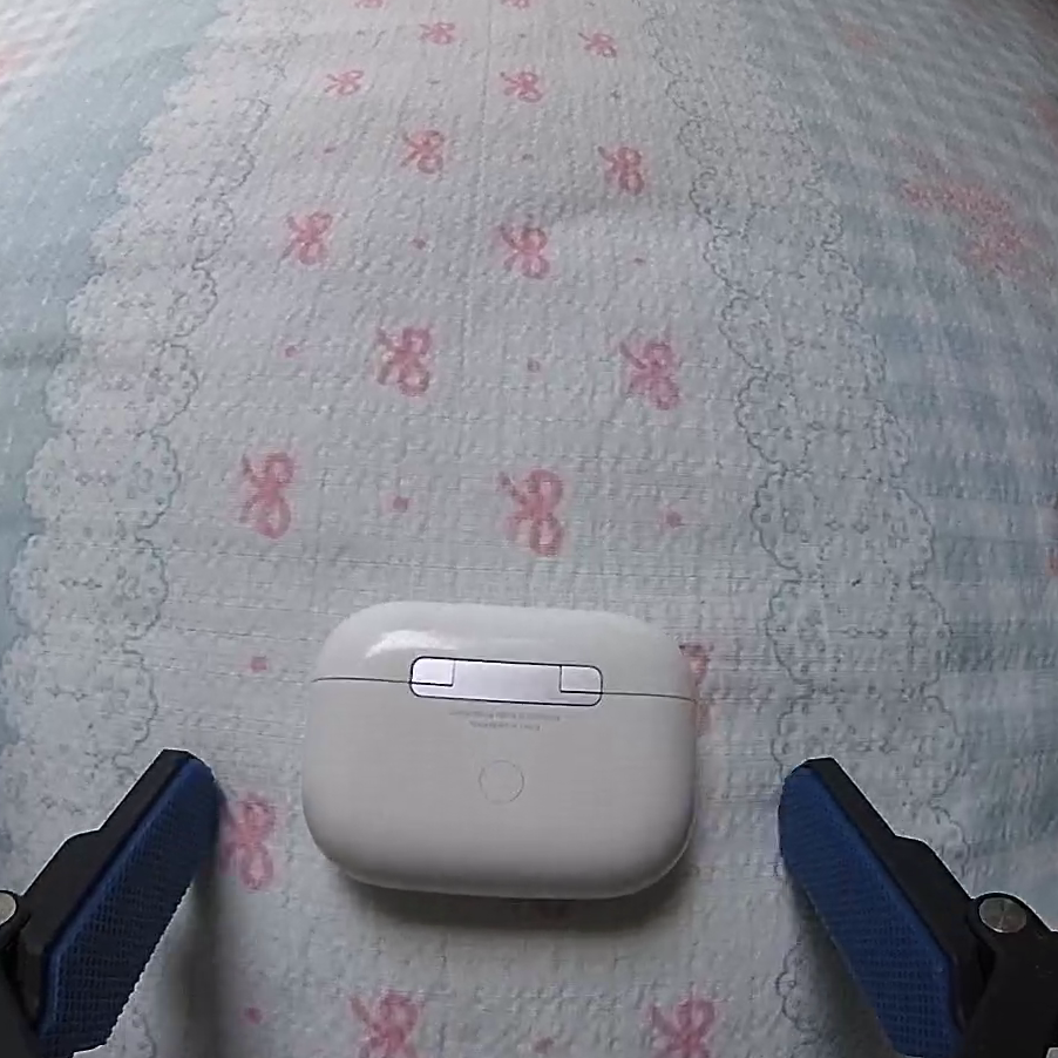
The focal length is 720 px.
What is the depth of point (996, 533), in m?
0.12
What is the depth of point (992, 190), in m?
0.16
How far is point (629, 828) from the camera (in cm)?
9.4
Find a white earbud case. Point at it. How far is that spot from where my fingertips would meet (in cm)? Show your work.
Where the fingertips would meet: at (498, 750), depth ≈ 13.1 cm
White earbud case: at (501, 747), depth ≈ 9.7 cm
Forward = object depth - fingertip depth = 9.7 - 13.1 = -3.4 cm
Right of the fingertips ≈ 0.0 cm
Down from the fingertips ≈ -0.9 cm
Distance = √(forward² + right² + down²) = √((-3.4)² + 0.0² + (-0.9)²) = 3.5 cm
